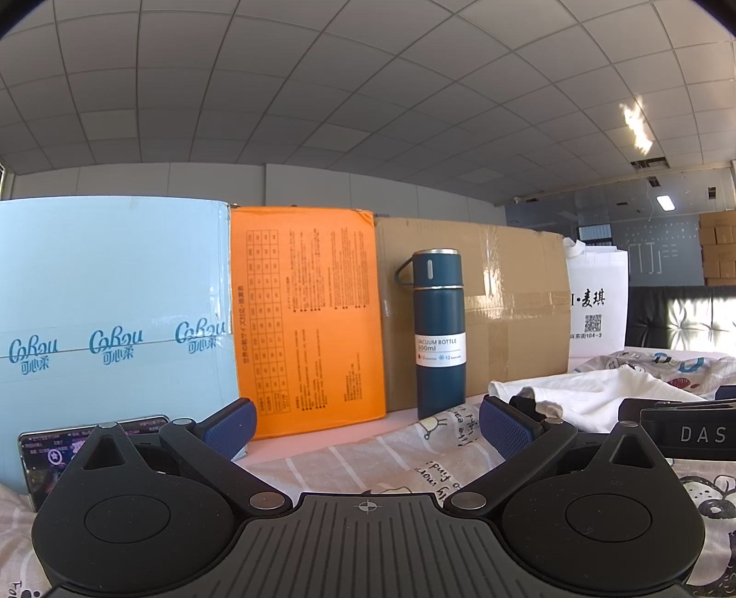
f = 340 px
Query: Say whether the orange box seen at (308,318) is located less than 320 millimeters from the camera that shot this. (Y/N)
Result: N
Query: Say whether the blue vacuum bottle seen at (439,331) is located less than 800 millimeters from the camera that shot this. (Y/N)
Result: Y
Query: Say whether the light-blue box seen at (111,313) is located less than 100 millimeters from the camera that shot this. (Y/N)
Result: N
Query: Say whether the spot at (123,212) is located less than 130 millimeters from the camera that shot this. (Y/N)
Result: N
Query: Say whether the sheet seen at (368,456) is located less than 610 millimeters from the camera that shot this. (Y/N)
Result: Y
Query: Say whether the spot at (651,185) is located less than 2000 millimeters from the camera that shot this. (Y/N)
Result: N
